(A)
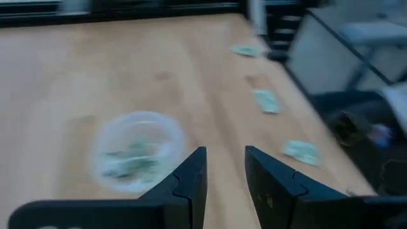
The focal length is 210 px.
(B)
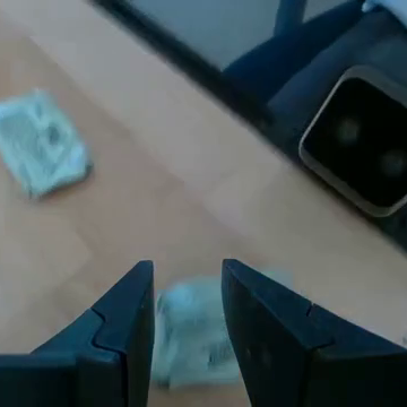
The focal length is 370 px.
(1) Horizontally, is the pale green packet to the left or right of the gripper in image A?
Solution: Right.
